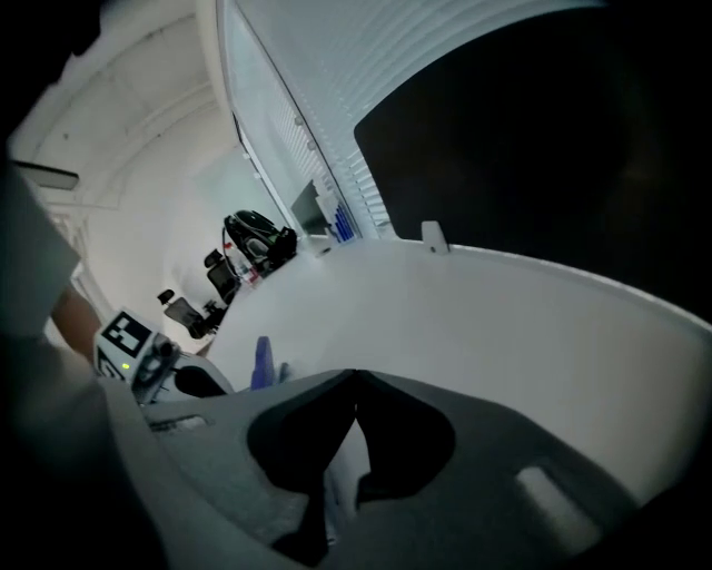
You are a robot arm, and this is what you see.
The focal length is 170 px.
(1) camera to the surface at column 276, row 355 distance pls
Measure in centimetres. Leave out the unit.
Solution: 24.3
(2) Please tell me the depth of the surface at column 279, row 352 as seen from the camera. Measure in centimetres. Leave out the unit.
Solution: 24.6
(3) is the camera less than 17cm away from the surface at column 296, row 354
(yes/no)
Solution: No.
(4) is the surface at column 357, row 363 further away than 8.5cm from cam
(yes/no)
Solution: Yes.
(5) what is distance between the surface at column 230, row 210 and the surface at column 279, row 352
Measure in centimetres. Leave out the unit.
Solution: 243.5
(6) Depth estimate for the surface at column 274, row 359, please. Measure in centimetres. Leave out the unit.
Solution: 23.9
